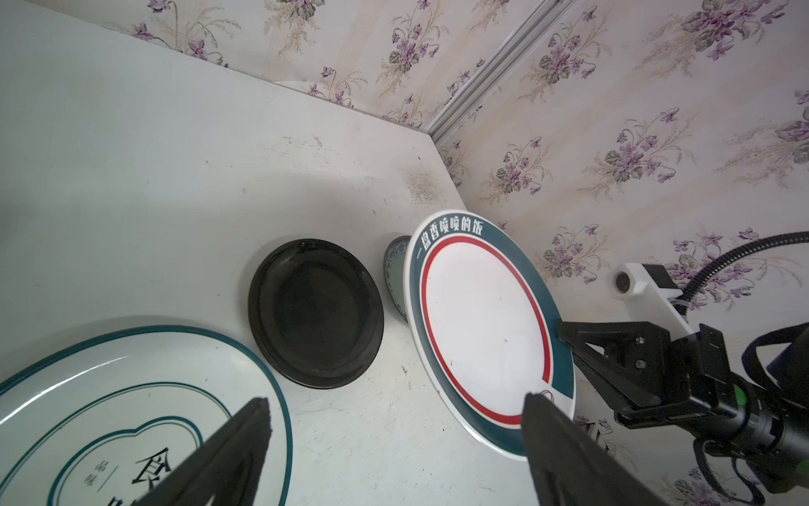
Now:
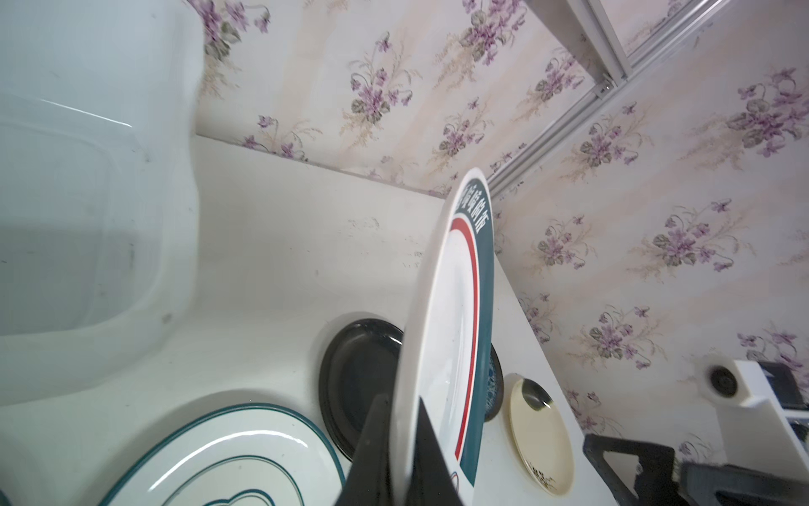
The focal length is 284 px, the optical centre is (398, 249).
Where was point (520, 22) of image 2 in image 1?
out of view
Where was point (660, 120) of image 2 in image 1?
[619, 25]
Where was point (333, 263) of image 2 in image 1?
[265, 182]
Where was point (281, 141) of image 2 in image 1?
[186, 36]
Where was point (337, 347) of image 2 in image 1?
[270, 267]
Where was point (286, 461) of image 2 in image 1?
[211, 385]
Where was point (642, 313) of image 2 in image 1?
[592, 230]
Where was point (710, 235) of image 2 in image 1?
[657, 147]
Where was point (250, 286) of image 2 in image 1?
[151, 200]
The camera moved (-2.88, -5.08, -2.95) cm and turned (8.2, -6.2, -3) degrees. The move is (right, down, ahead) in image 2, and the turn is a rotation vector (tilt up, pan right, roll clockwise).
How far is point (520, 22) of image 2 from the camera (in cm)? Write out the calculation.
Same point in image 1: out of view, so can't triangulate
Depth by eye: about 44.8 cm
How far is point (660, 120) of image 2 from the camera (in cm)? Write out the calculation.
Same point in image 1: (619, 25)
Lens distortion: small, but non-square pixels can throw off triangulation
Depth by eye: about 54.5 cm
